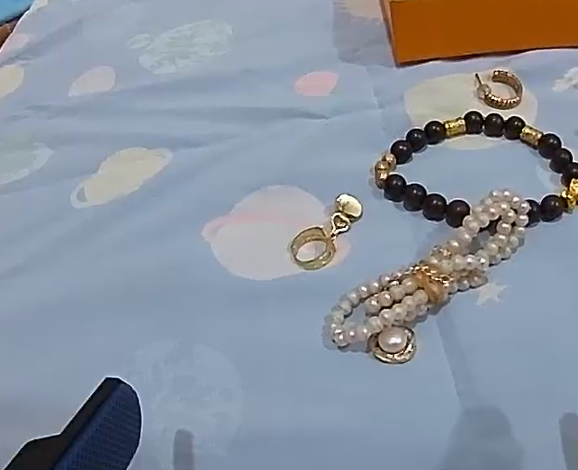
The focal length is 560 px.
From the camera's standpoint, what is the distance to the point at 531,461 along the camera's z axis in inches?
4.83

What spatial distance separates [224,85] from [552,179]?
0.496ft

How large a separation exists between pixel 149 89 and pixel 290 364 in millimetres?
167

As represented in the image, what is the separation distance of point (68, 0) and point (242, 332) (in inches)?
13.13

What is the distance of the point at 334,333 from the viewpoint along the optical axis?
159mm

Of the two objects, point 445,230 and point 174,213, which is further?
point 174,213

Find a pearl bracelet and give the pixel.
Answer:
(427, 284)

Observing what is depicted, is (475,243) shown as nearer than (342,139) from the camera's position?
Yes

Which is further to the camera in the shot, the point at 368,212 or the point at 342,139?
the point at 342,139

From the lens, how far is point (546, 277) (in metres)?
0.155

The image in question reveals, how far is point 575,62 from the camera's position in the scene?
0.695 feet

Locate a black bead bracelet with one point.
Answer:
[479, 176]

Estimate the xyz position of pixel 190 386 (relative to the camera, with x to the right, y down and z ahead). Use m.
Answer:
(-0.030, 0.045, 0.160)

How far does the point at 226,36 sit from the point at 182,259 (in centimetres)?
14.4

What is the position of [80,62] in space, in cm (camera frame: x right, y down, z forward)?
(-12.5, -10.0, 30.1)

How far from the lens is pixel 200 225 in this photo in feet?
0.653

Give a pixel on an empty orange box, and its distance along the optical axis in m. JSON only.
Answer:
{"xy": [562, 24], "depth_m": 0.210}

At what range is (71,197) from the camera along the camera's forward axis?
22.6cm

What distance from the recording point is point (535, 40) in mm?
217

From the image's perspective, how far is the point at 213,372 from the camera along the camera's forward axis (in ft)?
0.528
